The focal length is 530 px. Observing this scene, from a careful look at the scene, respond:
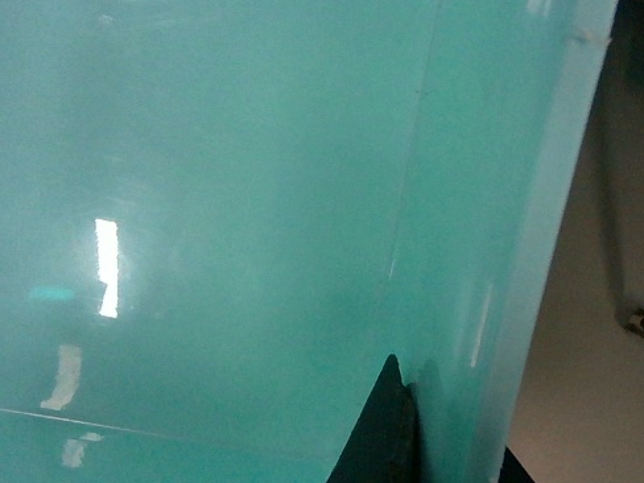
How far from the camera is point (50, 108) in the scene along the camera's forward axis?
6.49 inches

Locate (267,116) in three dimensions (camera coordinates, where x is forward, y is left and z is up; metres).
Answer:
(0.160, 0.016, 0.037)

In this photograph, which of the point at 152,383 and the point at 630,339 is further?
the point at 630,339

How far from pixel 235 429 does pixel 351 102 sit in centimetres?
11.3

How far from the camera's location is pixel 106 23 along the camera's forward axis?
6.26 inches

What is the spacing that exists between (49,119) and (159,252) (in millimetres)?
51

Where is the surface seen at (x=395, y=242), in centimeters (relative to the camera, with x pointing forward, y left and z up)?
(15.9, -2.2, 0.0)

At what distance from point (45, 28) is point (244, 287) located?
0.095 m

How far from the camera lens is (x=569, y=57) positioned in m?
0.060

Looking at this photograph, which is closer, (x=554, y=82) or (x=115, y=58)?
(x=554, y=82)

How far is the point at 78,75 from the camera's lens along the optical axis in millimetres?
162

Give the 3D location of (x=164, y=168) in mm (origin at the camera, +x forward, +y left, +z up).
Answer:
(164, 47, 22)

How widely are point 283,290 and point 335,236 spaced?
24 mm

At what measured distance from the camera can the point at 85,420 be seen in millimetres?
181

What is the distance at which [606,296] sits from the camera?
92.8 cm

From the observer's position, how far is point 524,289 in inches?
2.51

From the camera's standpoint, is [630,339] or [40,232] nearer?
[40,232]

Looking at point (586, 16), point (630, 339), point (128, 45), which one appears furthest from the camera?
point (630, 339)

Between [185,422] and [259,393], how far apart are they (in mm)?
27

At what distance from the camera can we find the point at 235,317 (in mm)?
170

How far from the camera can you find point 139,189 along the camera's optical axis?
165 millimetres

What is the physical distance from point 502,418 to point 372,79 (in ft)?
0.385

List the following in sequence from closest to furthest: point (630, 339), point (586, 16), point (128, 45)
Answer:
1. point (586, 16)
2. point (128, 45)
3. point (630, 339)
